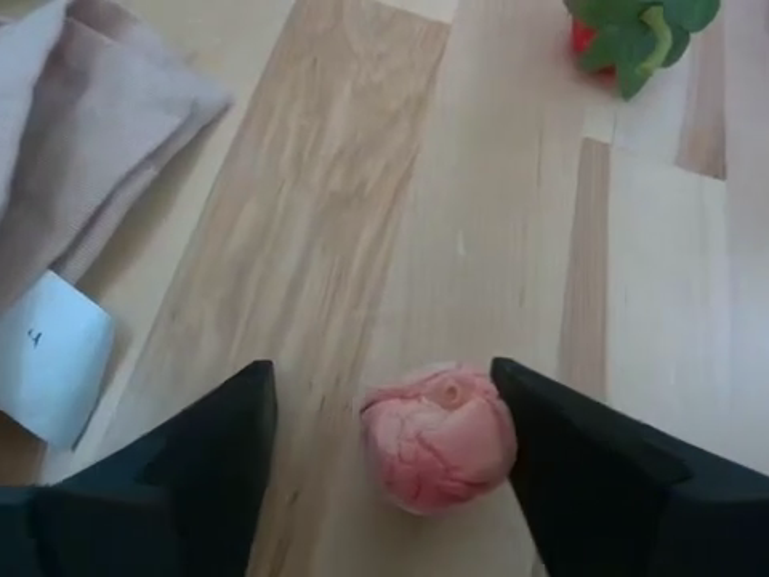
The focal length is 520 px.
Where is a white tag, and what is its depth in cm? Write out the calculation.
Location: (50, 335)
Edges: (10, 414), (92, 302)
Size in pixels = sqrt((92 - 10)^2 + (414 - 302)^2) = 139 px
True size ≈ 2.5 cm
Distance from the camera = focal length * true size / size in pixels = 520 * 2.5 / 139 = 9.4 cm
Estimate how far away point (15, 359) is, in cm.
9.5
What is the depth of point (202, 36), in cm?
14.1
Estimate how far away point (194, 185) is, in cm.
12.5
